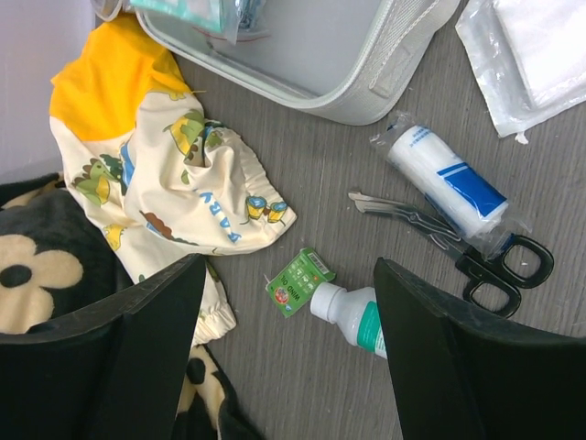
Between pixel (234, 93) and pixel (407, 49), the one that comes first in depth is pixel (407, 49).
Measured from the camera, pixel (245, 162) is 324 millimeters away.
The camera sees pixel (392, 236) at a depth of 282 millimeters.
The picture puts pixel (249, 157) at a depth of 328 millimeters.
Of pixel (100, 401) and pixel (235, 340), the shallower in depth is pixel (100, 401).
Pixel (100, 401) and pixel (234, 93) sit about 327 millimeters from each other.
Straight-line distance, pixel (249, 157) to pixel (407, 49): 162 millimeters.
